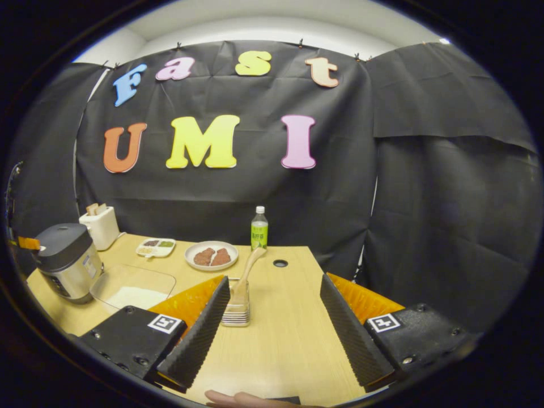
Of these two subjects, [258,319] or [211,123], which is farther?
[211,123]

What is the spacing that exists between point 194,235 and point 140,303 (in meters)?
0.563

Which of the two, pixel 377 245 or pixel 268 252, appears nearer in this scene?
pixel 268 252

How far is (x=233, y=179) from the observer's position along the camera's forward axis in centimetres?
80.9

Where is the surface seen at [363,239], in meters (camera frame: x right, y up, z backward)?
(0.521, -0.225, -0.937)

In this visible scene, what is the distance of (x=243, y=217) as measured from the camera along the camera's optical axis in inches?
33.25

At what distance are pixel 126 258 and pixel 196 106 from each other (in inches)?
32.66

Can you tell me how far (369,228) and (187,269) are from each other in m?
0.886

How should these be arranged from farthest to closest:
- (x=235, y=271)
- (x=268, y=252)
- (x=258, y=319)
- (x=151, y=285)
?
(x=268, y=252)
(x=235, y=271)
(x=151, y=285)
(x=258, y=319)

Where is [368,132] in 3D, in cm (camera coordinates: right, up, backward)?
(50.8, 43.0, -80.8)

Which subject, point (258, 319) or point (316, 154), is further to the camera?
point (316, 154)

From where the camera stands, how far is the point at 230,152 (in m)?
0.792

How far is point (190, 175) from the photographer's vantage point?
2.570ft

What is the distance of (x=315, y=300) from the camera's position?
414mm

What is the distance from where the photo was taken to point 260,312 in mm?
364

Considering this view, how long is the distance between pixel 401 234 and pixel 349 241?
0.327 meters

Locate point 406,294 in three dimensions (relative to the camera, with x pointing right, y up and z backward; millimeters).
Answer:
(621, -467, -571)

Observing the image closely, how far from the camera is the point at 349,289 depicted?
0.356ft

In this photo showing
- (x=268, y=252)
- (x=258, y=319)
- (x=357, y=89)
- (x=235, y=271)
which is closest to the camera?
(x=258, y=319)

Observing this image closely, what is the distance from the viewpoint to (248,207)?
0.837 metres

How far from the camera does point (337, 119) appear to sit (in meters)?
0.795

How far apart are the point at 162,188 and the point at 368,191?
102.9cm

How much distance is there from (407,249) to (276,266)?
1.928ft
